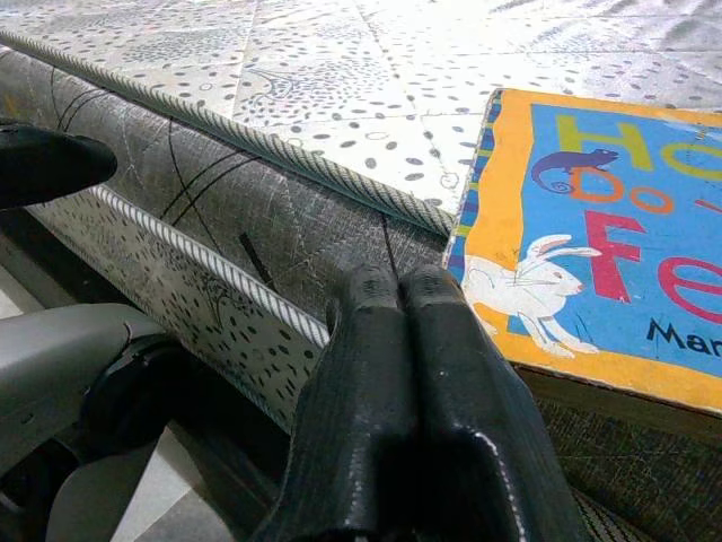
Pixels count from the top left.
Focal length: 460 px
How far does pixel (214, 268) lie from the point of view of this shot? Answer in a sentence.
The z-distance from the camera to pixel (214, 268) is 9.5 inches.

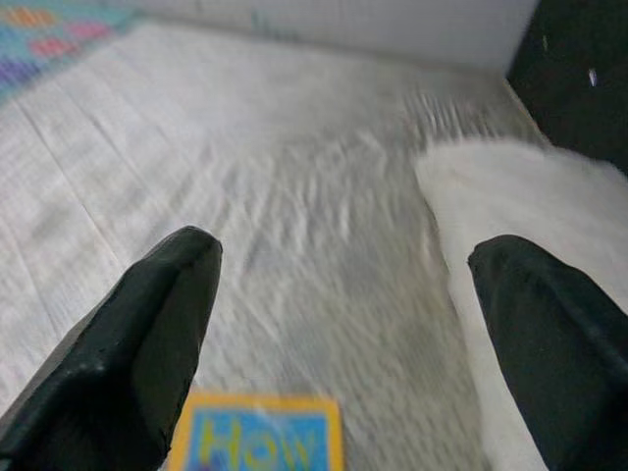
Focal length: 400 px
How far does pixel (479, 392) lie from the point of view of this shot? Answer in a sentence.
The z-distance from the camera to pixel (479, 392) is 16.1 inches.

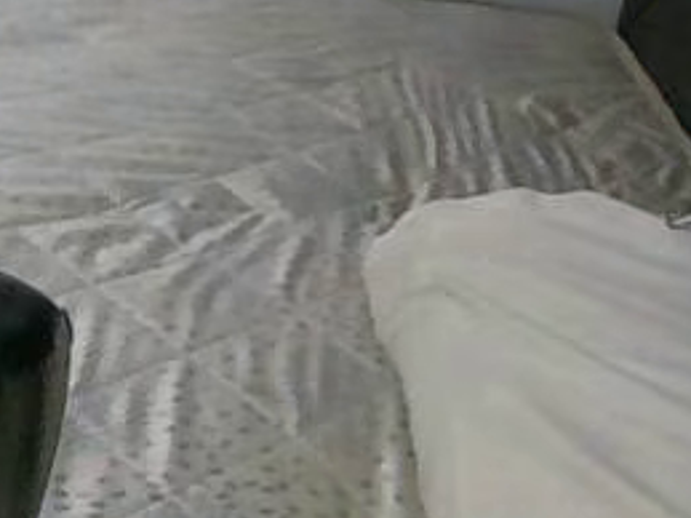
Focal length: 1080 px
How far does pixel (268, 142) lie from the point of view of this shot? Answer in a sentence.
The z-distance from the camera to pixel (268, 142) is 39.1 inches.

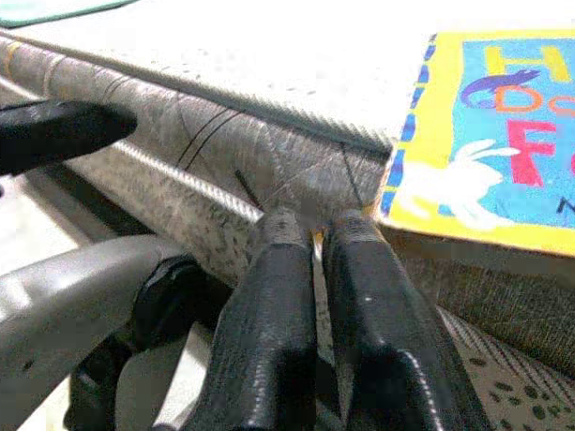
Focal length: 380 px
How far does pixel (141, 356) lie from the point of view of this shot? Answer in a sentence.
The z-distance from the camera to pixel (141, 356) is 13.3 inches.

